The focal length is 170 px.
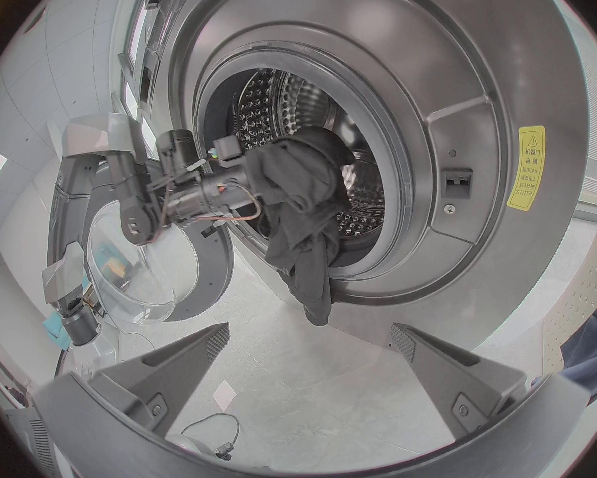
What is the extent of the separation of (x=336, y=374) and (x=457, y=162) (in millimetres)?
529

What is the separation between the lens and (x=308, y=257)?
0.26 meters

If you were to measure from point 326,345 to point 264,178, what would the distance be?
0.51 meters

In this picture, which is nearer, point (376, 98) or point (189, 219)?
point (376, 98)

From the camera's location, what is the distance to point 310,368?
1.438 ft

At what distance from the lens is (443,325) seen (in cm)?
18.4

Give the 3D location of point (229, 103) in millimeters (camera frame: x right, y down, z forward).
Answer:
(-101, -194, 201)

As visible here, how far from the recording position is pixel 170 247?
0.32m

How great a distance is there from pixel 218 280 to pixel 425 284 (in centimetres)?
42.8

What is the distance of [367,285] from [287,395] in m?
0.43

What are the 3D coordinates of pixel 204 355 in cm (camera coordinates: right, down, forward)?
(-4.8, 5.8, 7.1)

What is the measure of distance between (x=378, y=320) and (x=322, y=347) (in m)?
0.27

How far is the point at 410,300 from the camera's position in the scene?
193mm

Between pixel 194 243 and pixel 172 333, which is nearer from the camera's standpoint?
pixel 194 243

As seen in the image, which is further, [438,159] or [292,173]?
[292,173]

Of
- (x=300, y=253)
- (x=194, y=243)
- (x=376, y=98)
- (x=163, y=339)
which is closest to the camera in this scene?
(x=376, y=98)

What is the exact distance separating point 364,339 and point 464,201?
46.8 centimetres

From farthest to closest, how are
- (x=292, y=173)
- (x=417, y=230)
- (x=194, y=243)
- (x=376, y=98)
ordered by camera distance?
(x=194, y=243) > (x=292, y=173) > (x=417, y=230) > (x=376, y=98)

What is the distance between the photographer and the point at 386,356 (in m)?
0.38

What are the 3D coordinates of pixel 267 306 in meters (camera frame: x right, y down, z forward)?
(-0.127, 0.279, 0.690)

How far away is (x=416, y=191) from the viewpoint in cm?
11.1

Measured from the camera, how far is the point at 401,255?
16.3 cm

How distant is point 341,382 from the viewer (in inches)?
14.78
